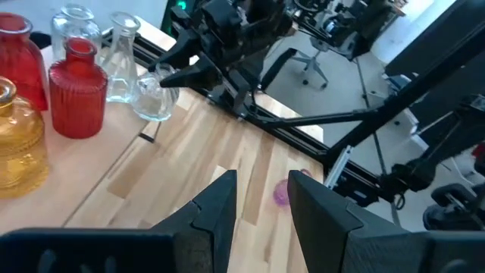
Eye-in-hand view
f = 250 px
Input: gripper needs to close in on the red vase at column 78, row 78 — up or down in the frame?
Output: up
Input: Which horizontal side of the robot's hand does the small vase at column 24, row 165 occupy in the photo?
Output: left
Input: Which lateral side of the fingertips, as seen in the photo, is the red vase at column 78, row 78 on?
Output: left
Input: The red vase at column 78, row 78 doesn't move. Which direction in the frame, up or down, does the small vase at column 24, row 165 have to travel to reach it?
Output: up
